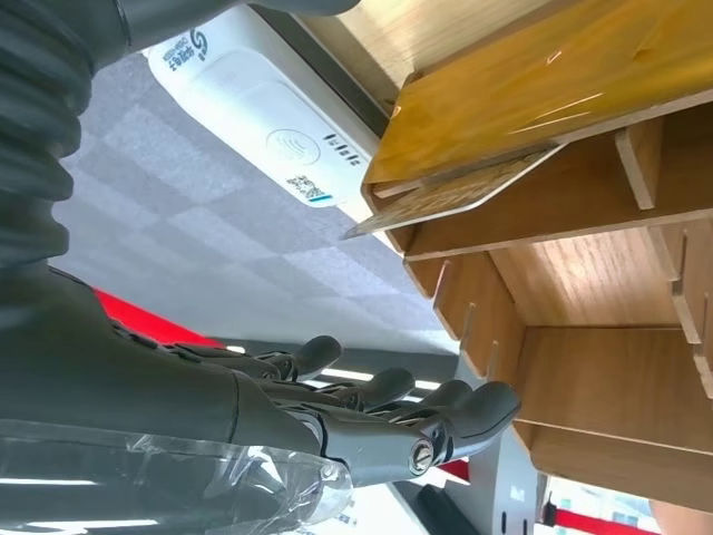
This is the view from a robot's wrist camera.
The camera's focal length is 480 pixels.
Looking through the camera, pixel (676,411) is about 17.9 cm away.
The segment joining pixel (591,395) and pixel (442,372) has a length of 322.2 cm.
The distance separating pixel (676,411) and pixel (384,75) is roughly 19.0 cm.
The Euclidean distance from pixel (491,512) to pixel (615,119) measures 120.2 cm.
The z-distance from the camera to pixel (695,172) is 12.2 cm.
